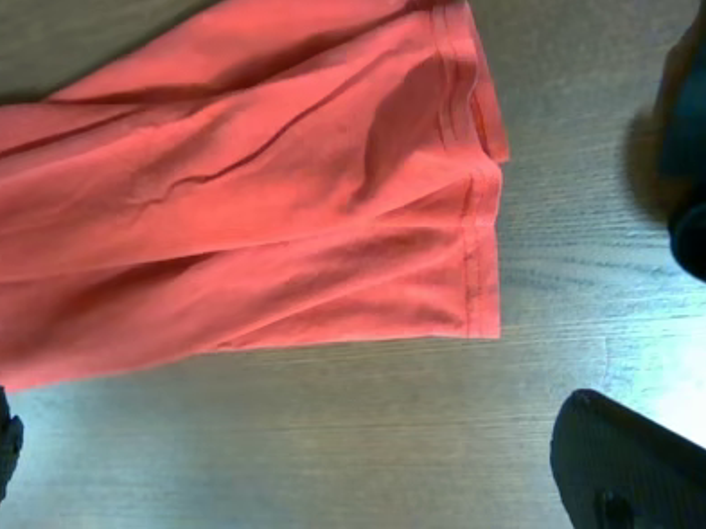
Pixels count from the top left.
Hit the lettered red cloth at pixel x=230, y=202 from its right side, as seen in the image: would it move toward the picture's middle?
no
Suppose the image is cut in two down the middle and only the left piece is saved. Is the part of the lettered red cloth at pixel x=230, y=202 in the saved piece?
yes
